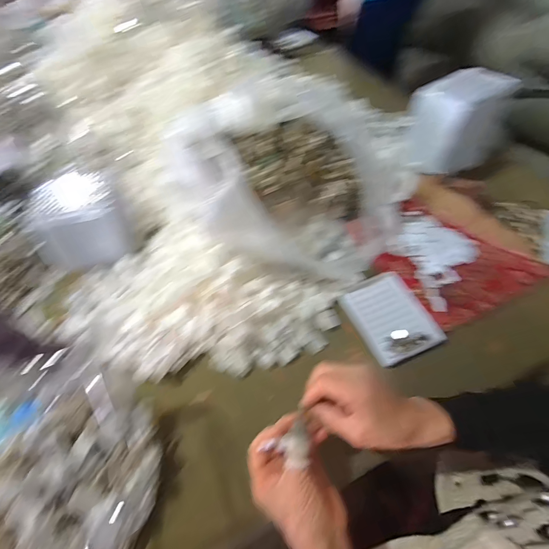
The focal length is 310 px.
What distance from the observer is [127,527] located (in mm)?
338

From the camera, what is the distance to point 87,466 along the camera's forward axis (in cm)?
33.8

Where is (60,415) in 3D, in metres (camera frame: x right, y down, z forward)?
(-0.253, 0.167, 0.366)

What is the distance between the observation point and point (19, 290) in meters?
0.564

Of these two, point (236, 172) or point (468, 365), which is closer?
point (236, 172)

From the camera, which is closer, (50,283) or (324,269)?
(324,269)

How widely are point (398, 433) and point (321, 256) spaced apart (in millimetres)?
299

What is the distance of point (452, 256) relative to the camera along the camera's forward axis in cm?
53.0

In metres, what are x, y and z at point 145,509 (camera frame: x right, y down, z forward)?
(-0.148, 0.269, 0.354)

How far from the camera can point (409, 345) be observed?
17.47 inches

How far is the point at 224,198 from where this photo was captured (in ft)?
1.489

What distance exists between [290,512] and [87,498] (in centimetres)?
21.5

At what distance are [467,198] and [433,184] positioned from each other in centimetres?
7.0

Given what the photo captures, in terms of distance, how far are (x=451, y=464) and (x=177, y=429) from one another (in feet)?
1.211

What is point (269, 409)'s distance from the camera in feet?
1.461

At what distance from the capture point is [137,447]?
367 millimetres

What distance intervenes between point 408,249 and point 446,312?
0.130m

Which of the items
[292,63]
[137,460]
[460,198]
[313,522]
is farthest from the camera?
[292,63]

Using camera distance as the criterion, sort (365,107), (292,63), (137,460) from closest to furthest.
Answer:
(137,460)
(365,107)
(292,63)

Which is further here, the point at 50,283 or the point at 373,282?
the point at 50,283

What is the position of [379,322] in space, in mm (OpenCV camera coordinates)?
(159, 73, 469)

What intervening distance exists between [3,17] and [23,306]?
1514mm

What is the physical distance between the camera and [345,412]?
31.2 cm
